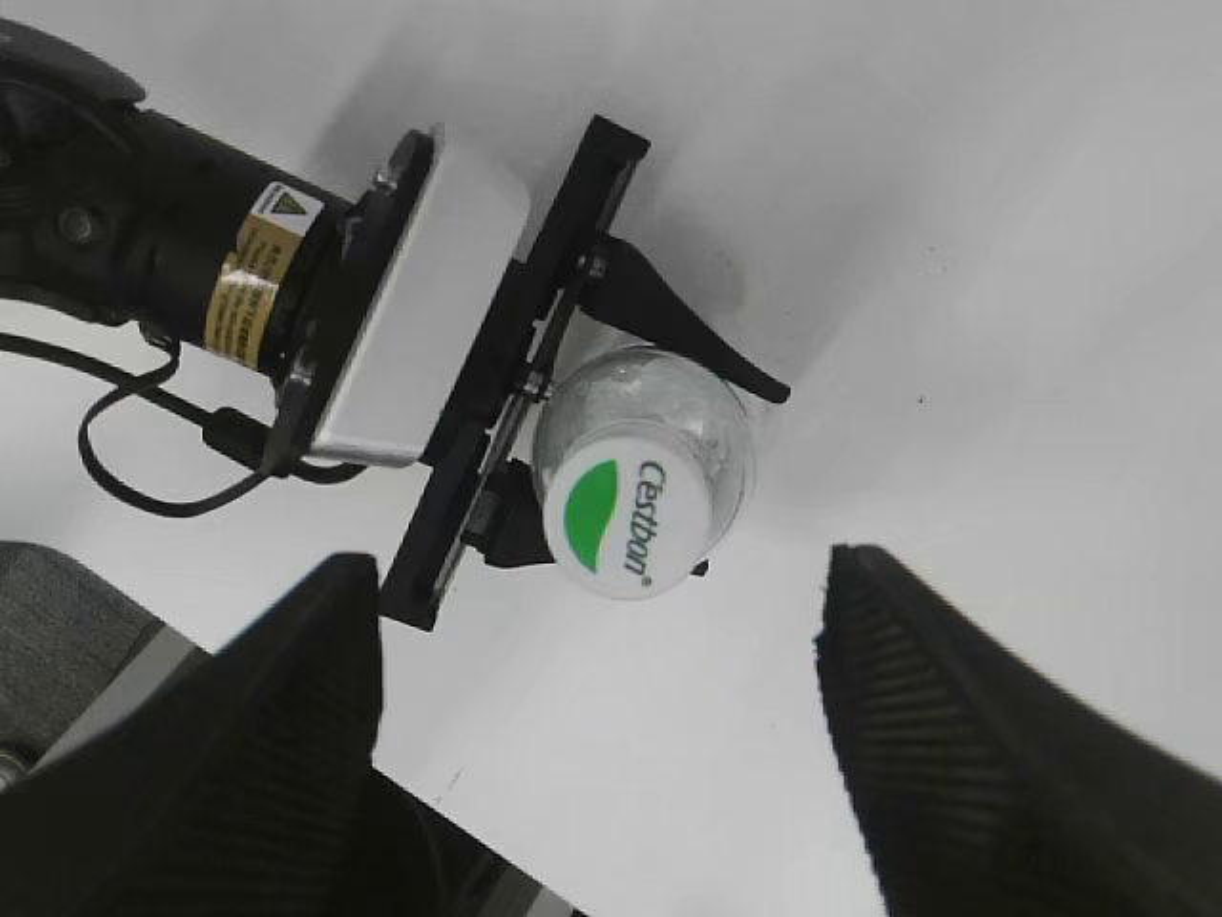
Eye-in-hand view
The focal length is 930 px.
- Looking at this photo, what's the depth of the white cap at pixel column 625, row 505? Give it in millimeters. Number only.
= 171
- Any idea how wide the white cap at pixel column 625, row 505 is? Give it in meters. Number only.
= 0.031
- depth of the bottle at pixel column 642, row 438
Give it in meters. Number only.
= 0.174
